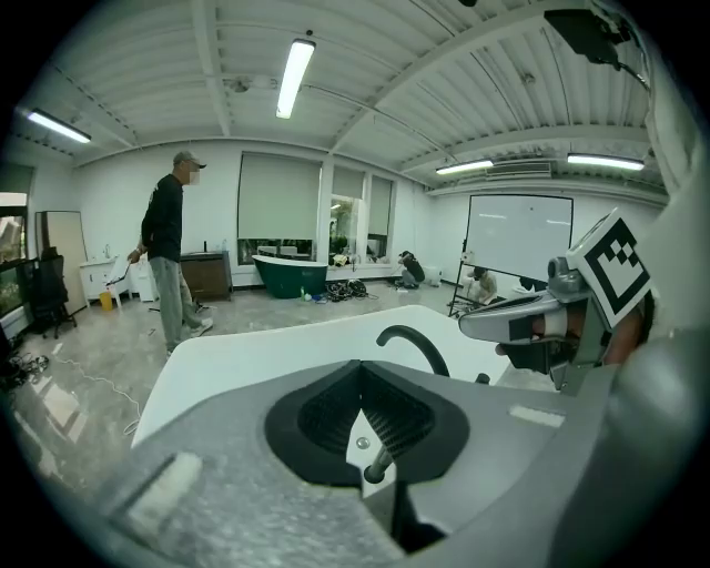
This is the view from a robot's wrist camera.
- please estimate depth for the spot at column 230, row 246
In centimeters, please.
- 246.5 cm
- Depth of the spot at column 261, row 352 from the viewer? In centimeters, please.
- 68.3 cm
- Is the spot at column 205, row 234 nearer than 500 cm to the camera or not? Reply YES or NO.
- YES
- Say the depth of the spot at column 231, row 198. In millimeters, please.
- 2267 mm
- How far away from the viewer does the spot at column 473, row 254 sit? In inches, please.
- 69.2 in
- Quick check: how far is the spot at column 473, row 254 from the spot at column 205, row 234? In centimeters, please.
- 397.9 cm
